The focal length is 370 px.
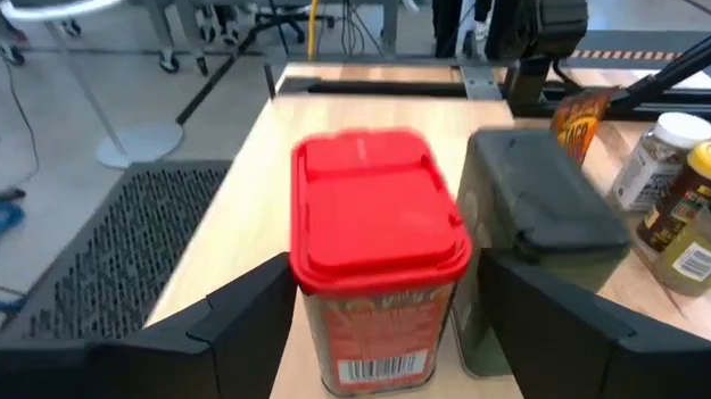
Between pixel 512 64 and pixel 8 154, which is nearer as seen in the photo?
pixel 512 64

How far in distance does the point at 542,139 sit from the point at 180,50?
2786mm

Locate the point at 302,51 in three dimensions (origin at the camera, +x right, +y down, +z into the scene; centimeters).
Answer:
(-36.7, -101.6, 253.6)

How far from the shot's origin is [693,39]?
2.433 meters

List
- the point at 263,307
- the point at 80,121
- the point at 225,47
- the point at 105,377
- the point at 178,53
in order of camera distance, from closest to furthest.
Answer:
the point at 105,377, the point at 263,307, the point at 80,121, the point at 178,53, the point at 225,47

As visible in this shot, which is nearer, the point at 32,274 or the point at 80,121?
the point at 32,274

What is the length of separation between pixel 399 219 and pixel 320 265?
25 mm

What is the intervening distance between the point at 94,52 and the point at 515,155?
3.400 meters

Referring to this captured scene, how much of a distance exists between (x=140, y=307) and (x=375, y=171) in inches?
20.31

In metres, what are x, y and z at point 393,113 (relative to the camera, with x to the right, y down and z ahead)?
(0.030, -0.070, 0.298)

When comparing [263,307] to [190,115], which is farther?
[190,115]

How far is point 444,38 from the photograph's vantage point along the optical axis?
4.725ft

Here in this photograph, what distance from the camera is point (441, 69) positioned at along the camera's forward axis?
2.256 ft

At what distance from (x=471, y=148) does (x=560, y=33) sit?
0.431 metres

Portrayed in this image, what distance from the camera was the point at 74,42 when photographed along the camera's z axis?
2814 millimetres

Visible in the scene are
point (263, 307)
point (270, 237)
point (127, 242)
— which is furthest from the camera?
point (127, 242)

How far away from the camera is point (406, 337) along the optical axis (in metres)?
0.112

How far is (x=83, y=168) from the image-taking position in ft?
5.561

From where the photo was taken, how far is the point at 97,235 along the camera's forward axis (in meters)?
0.607

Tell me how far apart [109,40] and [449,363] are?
350.3cm

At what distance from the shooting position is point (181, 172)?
0.730 metres

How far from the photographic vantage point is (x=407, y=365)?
0.410ft

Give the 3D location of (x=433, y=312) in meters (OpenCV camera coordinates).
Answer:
(0.022, 0.032, 0.104)
